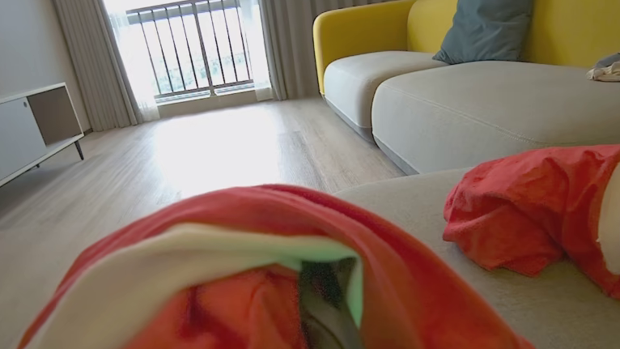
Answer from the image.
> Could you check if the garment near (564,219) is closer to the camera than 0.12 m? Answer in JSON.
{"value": false}
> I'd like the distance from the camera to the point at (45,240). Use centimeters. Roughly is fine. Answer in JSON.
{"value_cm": 144}
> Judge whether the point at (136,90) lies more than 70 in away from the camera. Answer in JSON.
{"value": true}
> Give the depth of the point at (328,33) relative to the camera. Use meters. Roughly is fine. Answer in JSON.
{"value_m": 2.71}
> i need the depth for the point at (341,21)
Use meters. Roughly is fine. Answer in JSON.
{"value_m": 2.67}
